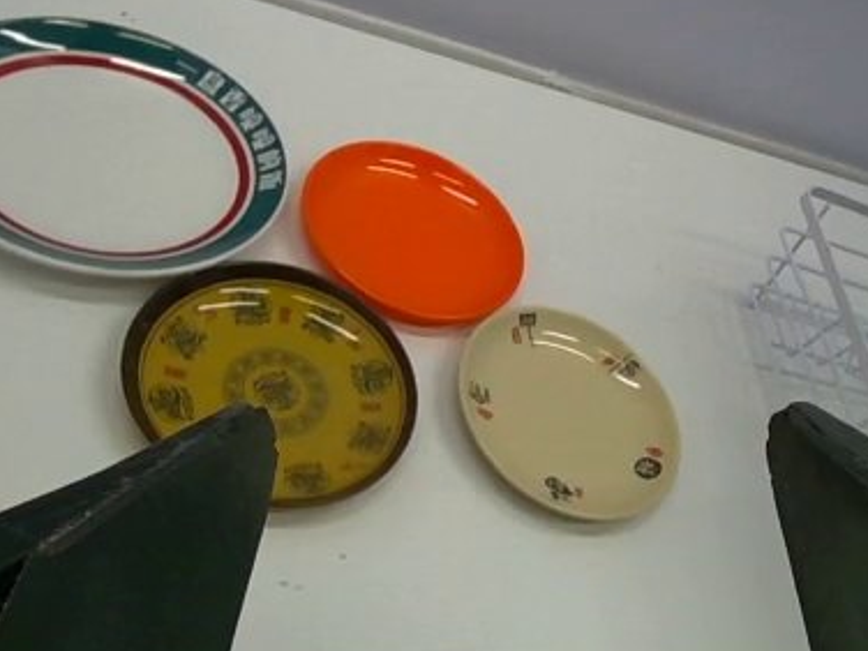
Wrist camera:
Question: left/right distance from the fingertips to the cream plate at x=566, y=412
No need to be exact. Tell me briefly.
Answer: Maybe 13 millimetres right.

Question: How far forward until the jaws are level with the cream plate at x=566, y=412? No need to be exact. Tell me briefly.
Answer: 228 millimetres forward.

